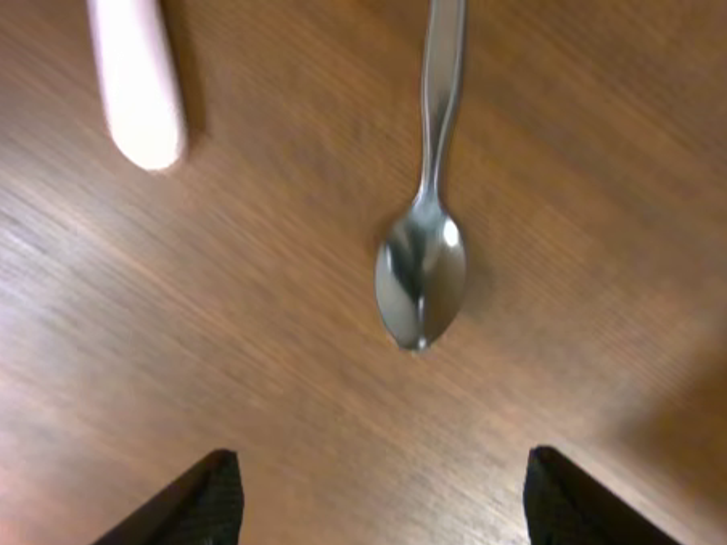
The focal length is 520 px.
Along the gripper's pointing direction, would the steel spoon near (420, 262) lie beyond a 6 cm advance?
Yes
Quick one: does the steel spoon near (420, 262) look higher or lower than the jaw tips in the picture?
Higher
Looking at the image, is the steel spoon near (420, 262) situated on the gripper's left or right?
Right
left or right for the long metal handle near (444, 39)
Right
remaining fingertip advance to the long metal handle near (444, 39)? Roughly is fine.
3 in
